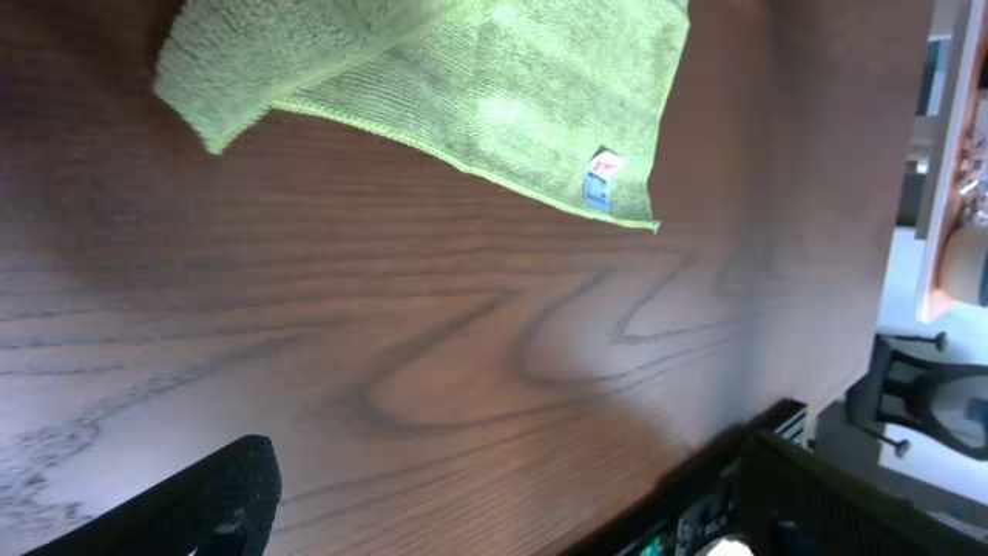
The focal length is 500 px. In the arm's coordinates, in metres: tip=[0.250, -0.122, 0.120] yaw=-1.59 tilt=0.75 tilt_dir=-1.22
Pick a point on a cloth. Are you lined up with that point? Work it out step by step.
Cloth: at (519, 85)
Going straight down, the gripper lands at: (269, 310)
Offset right in the picture ≈ 0.122 m
Offset up in the picture ≈ 0.095 m
Picture right, in the arm's axes = (cos(yaw), sin(yaw)) = (cos(-1.59), sin(-1.59)) = (-0.019, -1.000)
Picture up, in the arm's axes = (-sin(yaw), cos(yaw)) = (1.000, -0.019)
Move = offset right × picture right + offset up × picture up = 0.122 × (-0.019, -1.000) + 0.095 × (1.000, -0.019) = (0.093, -0.124) m
Target = tip + move = (0.250, -0.122) + (0.093, -0.124) = (0.343, -0.246) m
Distance to move = √(0.093² + (-0.124)²) = 0.155 m
Lined up (within 0.02 m)? 0.155 ≥ 0.02, so no
